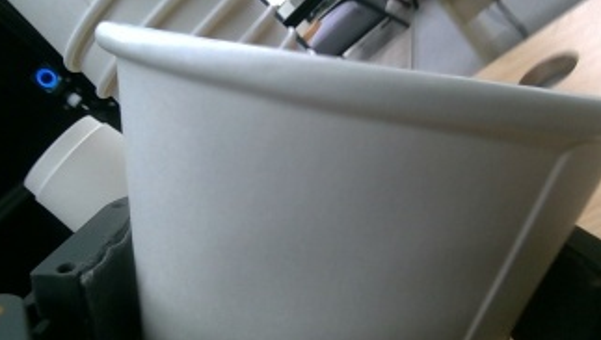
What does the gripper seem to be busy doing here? It seems to be picking up or handling paper cups.
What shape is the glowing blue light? It is shaped like a ring.
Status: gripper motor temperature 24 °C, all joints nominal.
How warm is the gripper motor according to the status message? The gripper motor is at 24 °C.
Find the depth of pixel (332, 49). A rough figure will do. about 338 cm
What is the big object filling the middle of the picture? A white paper cup
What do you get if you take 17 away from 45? 28
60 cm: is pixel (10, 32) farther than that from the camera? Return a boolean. true
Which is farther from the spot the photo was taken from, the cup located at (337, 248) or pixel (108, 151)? pixel (108, 151)
